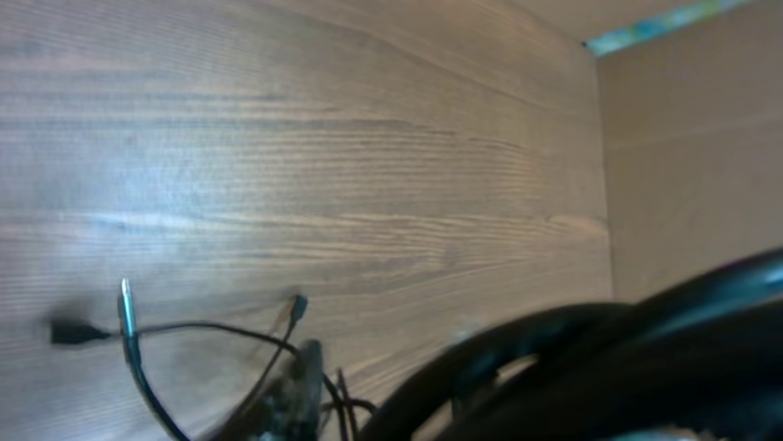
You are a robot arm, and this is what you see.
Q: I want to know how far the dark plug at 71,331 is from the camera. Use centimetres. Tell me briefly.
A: Roughly 28.5 centimeters.
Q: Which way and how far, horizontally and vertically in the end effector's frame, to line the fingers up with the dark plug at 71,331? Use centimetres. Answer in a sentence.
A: Move 23.3 centimeters to the left and 12.5 centimeters down.
